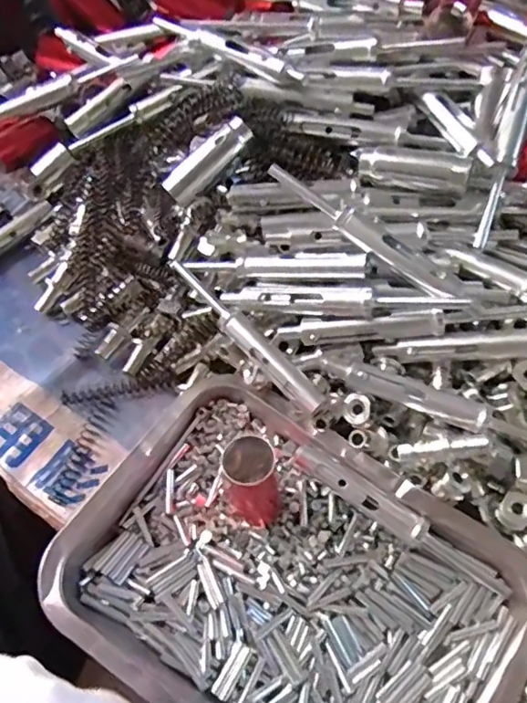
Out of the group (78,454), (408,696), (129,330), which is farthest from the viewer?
(129,330)

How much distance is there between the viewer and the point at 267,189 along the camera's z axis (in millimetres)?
373

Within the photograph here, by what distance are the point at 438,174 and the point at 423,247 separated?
4.8 cm

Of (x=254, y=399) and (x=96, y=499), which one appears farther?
(x=254, y=399)

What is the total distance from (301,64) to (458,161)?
14.3cm

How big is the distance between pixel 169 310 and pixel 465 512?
24.5 centimetres

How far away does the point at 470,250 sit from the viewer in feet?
1.174

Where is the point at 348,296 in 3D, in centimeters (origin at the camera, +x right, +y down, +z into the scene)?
(5.2, -3.4, 33.8)

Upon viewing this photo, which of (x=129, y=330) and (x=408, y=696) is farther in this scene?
(x=129, y=330)

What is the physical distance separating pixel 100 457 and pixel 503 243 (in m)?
0.305

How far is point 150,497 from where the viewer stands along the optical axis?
0.344 m

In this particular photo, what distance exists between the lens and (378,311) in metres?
0.344

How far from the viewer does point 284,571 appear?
329mm

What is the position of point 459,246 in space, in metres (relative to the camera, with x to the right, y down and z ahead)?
(0.127, -0.069, 0.358)

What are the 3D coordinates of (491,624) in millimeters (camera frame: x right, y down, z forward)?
(134, 160, 321)

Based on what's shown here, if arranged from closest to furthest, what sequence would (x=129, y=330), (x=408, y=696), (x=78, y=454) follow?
(x=408, y=696) → (x=78, y=454) → (x=129, y=330)

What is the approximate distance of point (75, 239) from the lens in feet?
1.400

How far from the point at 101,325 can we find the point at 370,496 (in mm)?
228

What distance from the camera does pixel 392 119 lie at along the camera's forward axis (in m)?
0.401

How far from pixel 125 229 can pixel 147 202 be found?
0.087 ft

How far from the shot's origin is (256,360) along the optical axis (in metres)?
0.356

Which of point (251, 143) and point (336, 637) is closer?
point (336, 637)

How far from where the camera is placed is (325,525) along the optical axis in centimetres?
33.9
